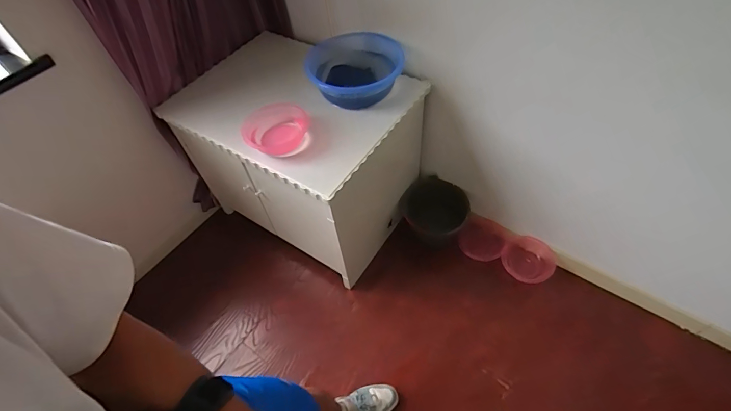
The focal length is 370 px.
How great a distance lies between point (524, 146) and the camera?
61.44 inches

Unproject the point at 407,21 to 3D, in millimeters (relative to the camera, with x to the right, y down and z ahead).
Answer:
(169, -738, 1494)

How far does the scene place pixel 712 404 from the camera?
4.238 ft

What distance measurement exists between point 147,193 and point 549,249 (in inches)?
68.69

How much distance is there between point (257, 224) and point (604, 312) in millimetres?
1525

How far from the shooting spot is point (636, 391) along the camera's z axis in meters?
1.33

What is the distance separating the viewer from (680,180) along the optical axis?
4.529 ft

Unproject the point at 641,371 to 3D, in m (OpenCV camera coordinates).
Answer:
(1.005, 0.607, 1.356)

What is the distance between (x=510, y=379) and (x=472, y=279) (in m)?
0.39

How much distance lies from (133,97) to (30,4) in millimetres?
345

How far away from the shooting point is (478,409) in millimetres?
1298

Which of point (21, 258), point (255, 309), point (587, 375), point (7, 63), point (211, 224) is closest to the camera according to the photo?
point (21, 258)

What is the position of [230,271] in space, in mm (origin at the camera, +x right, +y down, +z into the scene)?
(-620, 302, 1704)

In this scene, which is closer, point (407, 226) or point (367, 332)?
point (367, 332)

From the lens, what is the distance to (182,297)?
1.63m

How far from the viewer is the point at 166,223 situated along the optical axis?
1.76 meters

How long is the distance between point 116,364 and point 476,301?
4.504 ft

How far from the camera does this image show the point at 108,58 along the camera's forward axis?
1.18 meters

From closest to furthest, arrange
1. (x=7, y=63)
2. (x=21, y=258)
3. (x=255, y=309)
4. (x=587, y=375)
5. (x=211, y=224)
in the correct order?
(x=21, y=258)
(x=7, y=63)
(x=587, y=375)
(x=255, y=309)
(x=211, y=224)

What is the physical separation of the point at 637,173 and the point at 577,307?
0.57 m

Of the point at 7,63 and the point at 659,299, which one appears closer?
the point at 7,63

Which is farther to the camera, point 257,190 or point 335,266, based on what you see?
point 335,266

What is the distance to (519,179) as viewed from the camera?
5.292 feet
